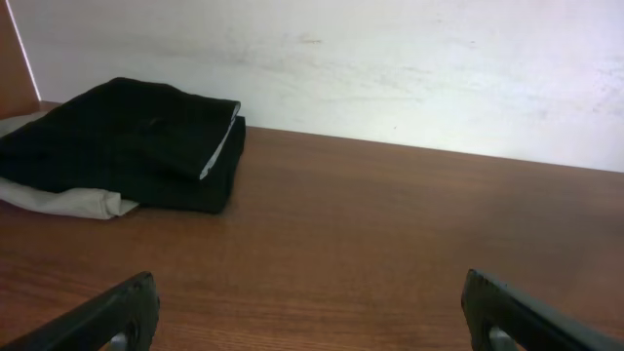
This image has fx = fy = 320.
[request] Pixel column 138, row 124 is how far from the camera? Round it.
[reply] 0.45 m
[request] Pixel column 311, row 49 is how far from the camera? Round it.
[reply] 0.55 m
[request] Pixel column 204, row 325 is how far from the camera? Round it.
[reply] 0.26 m
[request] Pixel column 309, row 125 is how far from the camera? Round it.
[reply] 0.62 m
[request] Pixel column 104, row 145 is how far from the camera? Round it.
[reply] 0.38 m
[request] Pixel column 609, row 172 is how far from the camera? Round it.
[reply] 0.63 m
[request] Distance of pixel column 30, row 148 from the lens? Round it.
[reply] 0.38 m
